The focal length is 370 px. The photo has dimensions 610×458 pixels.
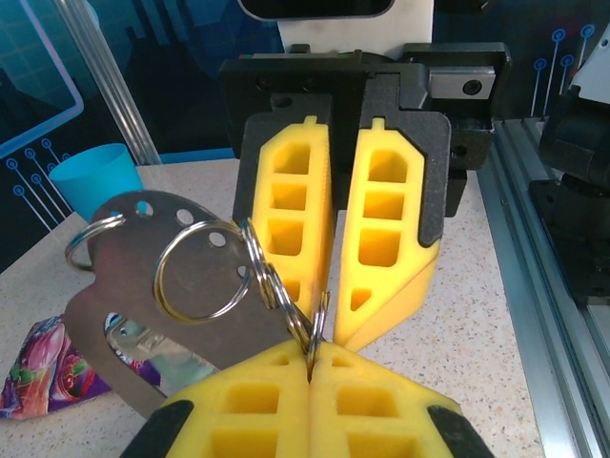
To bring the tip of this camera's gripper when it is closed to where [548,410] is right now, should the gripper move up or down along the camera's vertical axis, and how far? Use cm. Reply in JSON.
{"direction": "down", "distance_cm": 10.1}

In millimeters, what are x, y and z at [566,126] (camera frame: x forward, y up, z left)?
(324, 90, -231)

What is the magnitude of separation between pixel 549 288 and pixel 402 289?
34.0 centimetres

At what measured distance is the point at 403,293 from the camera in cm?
9.7

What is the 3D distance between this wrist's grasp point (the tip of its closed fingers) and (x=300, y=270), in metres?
0.024

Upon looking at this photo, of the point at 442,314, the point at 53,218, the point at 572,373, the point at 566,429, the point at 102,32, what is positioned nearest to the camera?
the point at 566,429

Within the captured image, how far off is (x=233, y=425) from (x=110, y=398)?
0.369m

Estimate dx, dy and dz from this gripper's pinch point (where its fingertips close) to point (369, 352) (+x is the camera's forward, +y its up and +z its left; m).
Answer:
(0.244, -0.079, -0.057)

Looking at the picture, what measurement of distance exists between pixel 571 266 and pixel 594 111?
144 mm

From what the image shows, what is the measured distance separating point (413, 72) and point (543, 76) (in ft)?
2.016

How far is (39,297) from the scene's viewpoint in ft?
1.648

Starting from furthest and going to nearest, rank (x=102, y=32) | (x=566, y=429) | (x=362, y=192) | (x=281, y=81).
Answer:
(x=102, y=32), (x=566, y=429), (x=281, y=81), (x=362, y=192)

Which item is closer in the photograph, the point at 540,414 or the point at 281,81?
the point at 281,81

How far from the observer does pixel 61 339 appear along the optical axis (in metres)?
0.382

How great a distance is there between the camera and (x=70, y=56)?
2.278ft

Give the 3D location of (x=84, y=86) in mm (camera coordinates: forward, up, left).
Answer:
(723, 279, 434)

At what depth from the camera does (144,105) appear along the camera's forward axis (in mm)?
793

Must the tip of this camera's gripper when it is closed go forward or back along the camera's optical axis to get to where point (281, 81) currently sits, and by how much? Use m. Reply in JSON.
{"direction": "forward", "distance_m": 0.030}

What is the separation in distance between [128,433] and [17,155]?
1.703 feet

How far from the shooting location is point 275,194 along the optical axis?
109 millimetres

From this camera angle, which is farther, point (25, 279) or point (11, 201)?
point (11, 201)

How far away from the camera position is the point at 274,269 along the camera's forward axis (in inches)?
3.85

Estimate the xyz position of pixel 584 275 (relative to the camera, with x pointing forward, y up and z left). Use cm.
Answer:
(34.6, -4.4, -26.3)

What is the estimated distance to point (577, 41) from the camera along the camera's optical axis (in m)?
0.544

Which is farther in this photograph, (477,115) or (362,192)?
(477,115)

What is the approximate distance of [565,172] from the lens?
343mm

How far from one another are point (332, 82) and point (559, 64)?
24.62 inches
